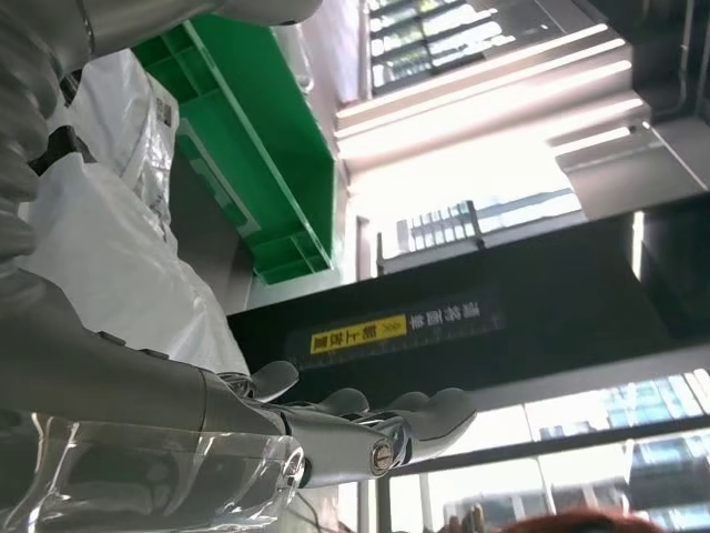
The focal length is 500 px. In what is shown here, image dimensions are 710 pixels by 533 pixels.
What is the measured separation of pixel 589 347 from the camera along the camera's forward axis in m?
0.37

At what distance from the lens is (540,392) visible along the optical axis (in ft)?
1.24

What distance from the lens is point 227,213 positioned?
2.136 ft

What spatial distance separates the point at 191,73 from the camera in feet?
1.76

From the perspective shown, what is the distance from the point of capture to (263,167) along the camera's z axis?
24.13 inches

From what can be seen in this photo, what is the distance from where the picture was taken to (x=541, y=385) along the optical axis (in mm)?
373

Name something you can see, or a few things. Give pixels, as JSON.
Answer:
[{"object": "package", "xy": [120, 255]}]

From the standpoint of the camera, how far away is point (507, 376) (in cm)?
37.6

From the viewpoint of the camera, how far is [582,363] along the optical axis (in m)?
0.36
